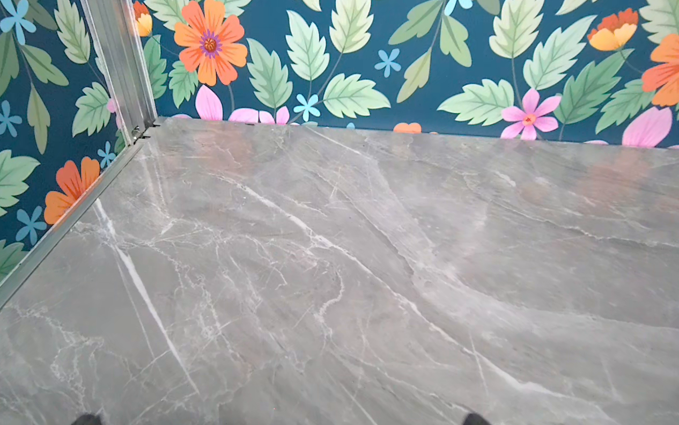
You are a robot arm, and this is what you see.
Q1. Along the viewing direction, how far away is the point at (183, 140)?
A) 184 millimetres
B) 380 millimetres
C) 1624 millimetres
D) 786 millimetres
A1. B

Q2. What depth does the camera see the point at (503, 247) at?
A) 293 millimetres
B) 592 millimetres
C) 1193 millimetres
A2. A

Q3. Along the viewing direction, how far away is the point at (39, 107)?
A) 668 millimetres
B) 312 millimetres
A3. B

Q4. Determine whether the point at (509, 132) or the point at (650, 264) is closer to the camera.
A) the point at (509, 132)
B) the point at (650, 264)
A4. B

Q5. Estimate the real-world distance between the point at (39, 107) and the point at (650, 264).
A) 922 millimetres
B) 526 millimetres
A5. B

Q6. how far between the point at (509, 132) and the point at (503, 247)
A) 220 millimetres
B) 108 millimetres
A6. A

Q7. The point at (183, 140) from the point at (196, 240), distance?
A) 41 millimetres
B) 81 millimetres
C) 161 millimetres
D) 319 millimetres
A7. C

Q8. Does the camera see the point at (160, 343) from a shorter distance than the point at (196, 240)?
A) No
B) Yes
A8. B

